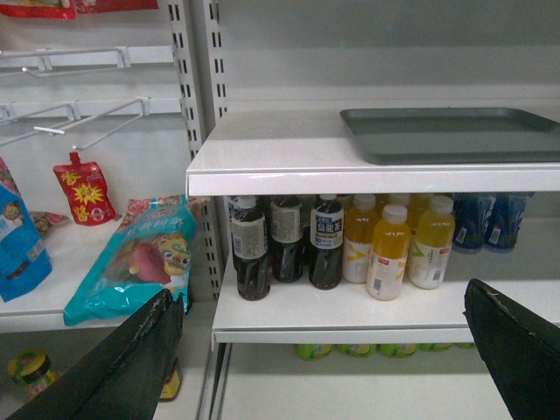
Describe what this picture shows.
A gripper faces white store-style shelves holding dark bottles, yellow-orange drink bottles, blue cans and colorful packages, with a dark gray tray on an upper shelf.
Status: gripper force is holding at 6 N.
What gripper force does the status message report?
The reported gripper force is 6 N.
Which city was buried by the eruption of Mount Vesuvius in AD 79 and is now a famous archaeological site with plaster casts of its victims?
That city was Pompeii.
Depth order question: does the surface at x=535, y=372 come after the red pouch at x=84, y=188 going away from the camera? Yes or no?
No.
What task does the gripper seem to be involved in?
Picking or stocking shelf items
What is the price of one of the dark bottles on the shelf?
The photo doesn't show a price for the dark bottles, so I can't tell.
